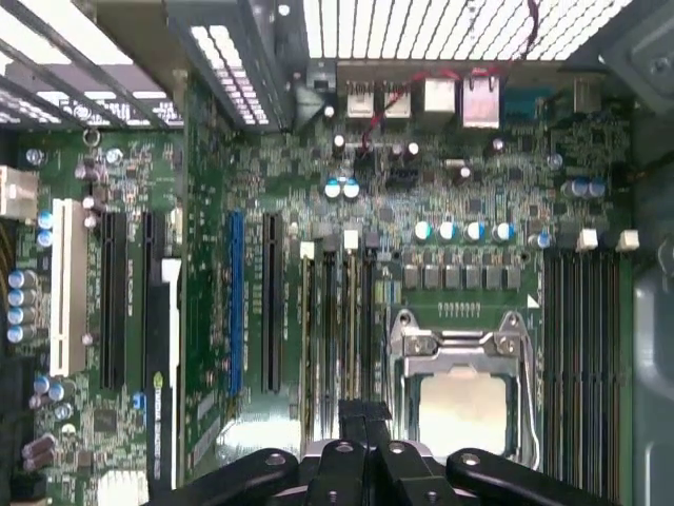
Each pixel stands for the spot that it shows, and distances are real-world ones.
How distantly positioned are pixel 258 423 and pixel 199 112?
5.94 inches

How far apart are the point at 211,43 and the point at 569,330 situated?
0.676 feet

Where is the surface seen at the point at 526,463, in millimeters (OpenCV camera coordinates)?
(96, 103, 209)

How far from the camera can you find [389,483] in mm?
99

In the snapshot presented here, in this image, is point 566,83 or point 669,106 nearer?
point 669,106

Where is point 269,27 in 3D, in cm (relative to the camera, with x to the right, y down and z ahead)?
(-2.2, -7.8, 13.9)

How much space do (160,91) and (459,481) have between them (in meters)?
0.170

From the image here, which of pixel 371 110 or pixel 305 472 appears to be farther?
pixel 371 110

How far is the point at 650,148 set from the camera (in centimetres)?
20.3

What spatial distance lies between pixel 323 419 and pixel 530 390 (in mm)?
105

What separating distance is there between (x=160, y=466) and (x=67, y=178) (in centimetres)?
15.6

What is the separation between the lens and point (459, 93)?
189 millimetres

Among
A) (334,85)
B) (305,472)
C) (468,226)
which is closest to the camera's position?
(305,472)

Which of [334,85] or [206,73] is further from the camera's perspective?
[334,85]

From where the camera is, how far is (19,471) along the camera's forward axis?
0.673 feet

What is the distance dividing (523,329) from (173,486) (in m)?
0.173

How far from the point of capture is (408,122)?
0.680 ft

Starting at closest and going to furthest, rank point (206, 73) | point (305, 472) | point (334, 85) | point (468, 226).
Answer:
point (305, 472)
point (206, 73)
point (334, 85)
point (468, 226)

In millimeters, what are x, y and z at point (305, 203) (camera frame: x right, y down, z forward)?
(-15, -28, 216)

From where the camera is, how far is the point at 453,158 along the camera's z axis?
216mm

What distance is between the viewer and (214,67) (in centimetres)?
14.4

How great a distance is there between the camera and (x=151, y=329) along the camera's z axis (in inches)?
5.73

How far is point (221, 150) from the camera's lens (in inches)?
7.17
